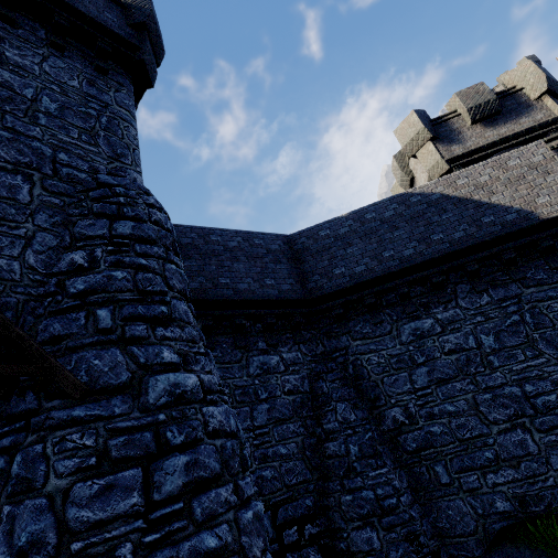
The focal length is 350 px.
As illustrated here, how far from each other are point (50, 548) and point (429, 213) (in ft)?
38.4

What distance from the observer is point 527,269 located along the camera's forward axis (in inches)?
421

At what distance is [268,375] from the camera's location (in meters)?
9.81

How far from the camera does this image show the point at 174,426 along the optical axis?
4501 millimetres

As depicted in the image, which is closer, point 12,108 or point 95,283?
point 95,283

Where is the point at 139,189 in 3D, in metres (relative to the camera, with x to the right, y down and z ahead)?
(-3.03, -1.94, 7.35)

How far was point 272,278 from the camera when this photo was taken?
36.2 ft

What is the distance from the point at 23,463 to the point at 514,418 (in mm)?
10508

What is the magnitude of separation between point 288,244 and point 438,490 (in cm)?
797

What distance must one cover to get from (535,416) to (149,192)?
35.4ft

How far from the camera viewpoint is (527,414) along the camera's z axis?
9423 mm

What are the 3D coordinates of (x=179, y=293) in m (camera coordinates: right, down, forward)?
(-1.87, 0.28, 6.40)

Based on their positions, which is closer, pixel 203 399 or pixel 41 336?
pixel 41 336

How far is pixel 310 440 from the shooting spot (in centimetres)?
947

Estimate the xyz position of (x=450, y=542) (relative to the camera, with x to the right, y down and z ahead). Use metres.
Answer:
(4.01, 6.23, 8.83)

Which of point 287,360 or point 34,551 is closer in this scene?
point 34,551

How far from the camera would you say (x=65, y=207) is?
5.97 metres

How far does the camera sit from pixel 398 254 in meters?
11.2

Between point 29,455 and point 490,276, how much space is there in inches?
456

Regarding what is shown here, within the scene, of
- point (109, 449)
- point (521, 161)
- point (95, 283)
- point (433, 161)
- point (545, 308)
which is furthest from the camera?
point (433, 161)

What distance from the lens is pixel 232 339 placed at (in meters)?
9.81

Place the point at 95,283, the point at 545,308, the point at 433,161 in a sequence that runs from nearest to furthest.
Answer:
the point at 95,283, the point at 545,308, the point at 433,161

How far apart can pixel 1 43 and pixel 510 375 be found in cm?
1413
